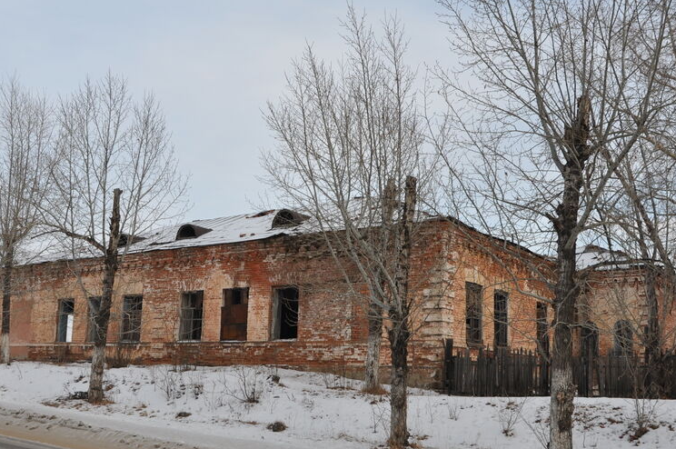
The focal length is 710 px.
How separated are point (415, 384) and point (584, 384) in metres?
4.66

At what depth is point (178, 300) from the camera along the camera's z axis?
79.7 ft

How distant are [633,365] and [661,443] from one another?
3425mm

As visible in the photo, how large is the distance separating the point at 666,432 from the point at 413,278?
865 cm

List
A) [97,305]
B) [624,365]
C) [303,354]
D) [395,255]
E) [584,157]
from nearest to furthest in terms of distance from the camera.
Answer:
[584,157], [395,255], [624,365], [303,354], [97,305]

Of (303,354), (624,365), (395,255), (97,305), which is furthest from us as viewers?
(97,305)

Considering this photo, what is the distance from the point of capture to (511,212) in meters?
11.6

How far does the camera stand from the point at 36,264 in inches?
1093

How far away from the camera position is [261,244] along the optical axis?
22759 mm

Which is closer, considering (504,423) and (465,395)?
(504,423)

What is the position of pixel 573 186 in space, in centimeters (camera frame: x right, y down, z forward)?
(366, -58, 1105)

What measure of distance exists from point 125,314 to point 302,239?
7865 millimetres

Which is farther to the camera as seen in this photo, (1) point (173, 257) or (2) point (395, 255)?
(1) point (173, 257)

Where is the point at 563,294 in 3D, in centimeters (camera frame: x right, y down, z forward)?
(348, 109, 1098)

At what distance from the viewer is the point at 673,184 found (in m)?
19.2

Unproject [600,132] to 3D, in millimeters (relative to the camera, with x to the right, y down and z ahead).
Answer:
(3955, -1390, 10765)

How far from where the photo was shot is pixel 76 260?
67.3 ft

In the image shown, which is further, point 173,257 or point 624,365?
point 173,257

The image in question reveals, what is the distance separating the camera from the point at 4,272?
77.6ft

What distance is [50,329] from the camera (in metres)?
27.8

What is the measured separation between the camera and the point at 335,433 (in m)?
13.8

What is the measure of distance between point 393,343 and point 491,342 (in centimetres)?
1089

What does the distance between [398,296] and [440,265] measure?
20.3 feet
